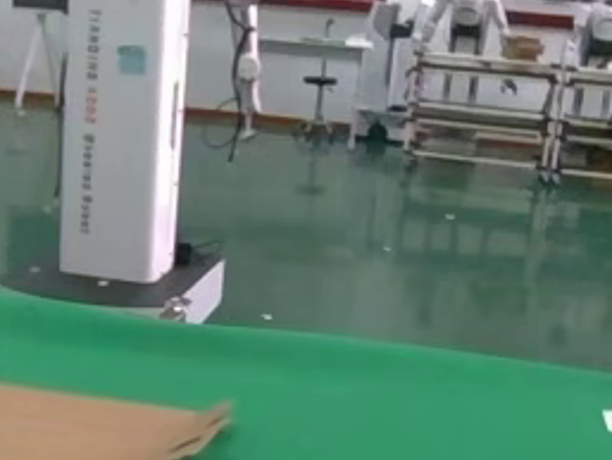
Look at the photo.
what depth is the surface at (x=491, y=20) at
=> 5.91 metres.
Range to the surface at (x=163, y=146)?
=> 2.56 metres.
whether the surface at (x=448, y=227) is farther from the viewer than the surface at (x=48, y=127)
Yes or no?
=> No.
is the surface at (x=415, y=70) further away than 4 metres from cam
Yes or no?
=> Yes.
